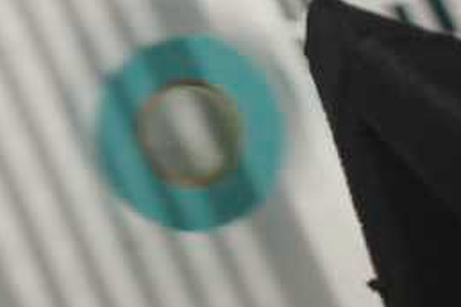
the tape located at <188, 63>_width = 5.0 centimetres.
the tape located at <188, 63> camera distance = 32.1 centimetres.
